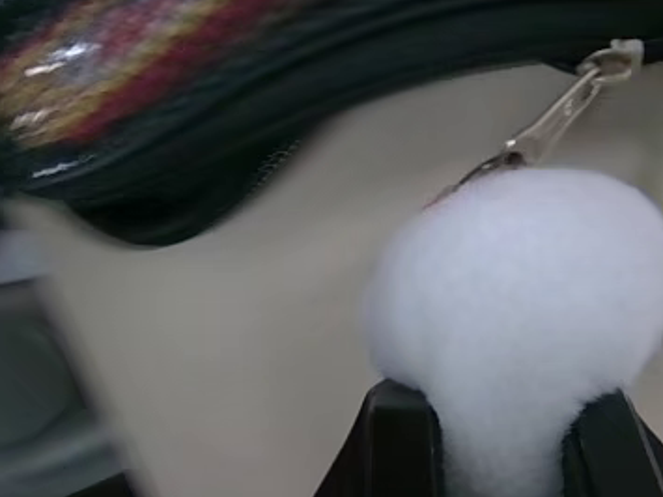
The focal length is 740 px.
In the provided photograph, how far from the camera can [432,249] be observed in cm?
7.9

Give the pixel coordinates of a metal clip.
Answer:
(564, 114)

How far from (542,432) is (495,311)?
0.042 ft

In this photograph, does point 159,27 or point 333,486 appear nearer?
point 333,486

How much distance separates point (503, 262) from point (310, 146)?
0.315 ft

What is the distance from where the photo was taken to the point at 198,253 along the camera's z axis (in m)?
0.170

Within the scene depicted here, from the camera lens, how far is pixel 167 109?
0.504ft

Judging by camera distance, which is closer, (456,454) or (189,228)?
(456,454)

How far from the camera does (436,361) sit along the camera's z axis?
0.245 feet

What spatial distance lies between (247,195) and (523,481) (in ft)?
0.363

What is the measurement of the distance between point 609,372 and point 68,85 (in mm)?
128

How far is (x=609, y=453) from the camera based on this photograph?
6.5cm

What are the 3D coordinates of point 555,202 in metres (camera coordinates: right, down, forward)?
(0.024, -0.005, 0.077)

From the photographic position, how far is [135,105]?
0.155 meters

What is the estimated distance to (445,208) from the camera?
82 mm

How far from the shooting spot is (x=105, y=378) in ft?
0.557

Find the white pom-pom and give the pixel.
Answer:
(523, 311)

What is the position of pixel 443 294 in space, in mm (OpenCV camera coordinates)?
(12, 5, 76)

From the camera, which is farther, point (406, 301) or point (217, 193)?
point (217, 193)
